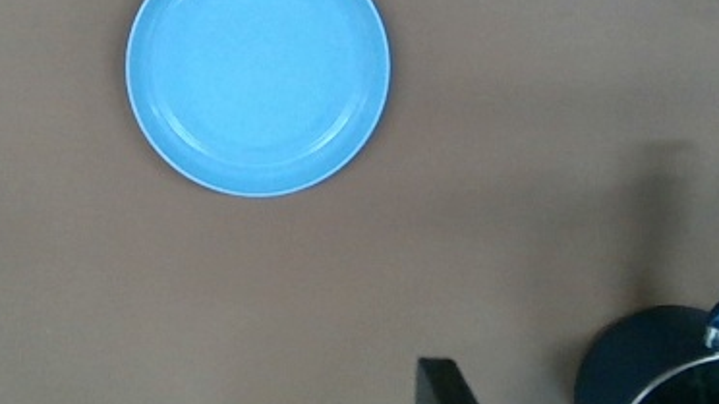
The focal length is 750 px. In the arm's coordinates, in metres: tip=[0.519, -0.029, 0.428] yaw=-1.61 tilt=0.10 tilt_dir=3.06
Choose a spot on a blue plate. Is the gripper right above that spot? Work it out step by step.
Blue plate: pixel (258, 47)
Going straight down, the gripper lands at: (234, 63)
Offset right in the image ≈ 0.019 m
Offset up in the image ≈ 0.013 m
Image right, in the arm's axes = (cos(yaw), sin(yaw)) = (cos(-1.61), sin(-1.61)) = (-0.039, -0.999)
Image up, in the arm's axes = (-sin(yaw), cos(yaw)) = (0.999, -0.039)
Move = offset right × image right + offset up × image up = 0.019 × (-0.039, -0.999) + 0.013 × (0.999, -0.039) = (0.012, -0.019) m
New position = tip + move = (0.519, -0.029) + (0.012, -0.019) = (0.531, -0.048) m
Length of the move = √(0.012² + (-0.019)²) = 0.022 m
Lined up (within 0.02 m)? 0.022 ≥ 0.02, so no
